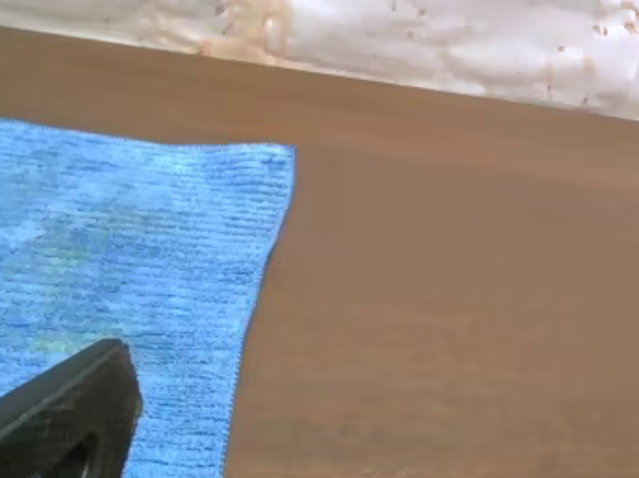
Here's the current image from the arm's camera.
Operator: right shift needed to reach the cloth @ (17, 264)? True or false?
Robot: false
Operator: What is the forward (approach-axis) distance from the jaw tips to the cloth?
Robot: 18.2 centimeters
